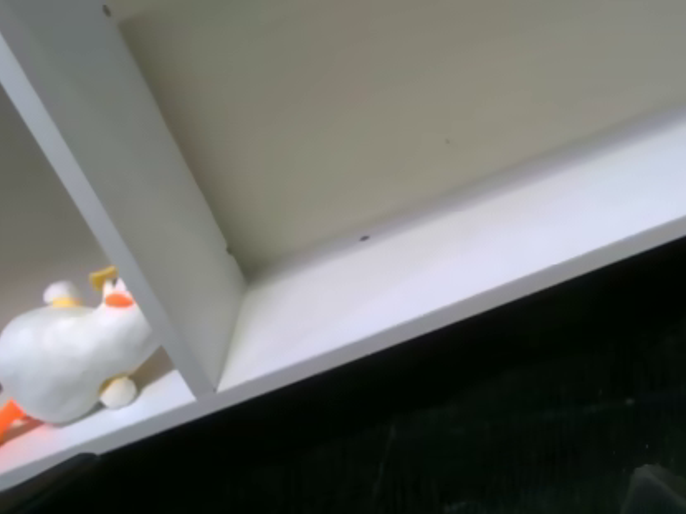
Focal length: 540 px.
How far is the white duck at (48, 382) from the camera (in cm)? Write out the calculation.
Real size ≈ 7.4 cm
Edge pixels: (22, 315), (63, 421)
Size in pixels = √((63 − 22)² + (421 − 315)²) = 114 px
Distance from the camera = focal length × real size ÷ size in pixels = 540 × 7.4 ÷ 114 = 35.1 cm
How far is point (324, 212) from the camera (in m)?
0.468
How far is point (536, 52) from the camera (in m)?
0.426
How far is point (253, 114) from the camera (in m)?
0.428
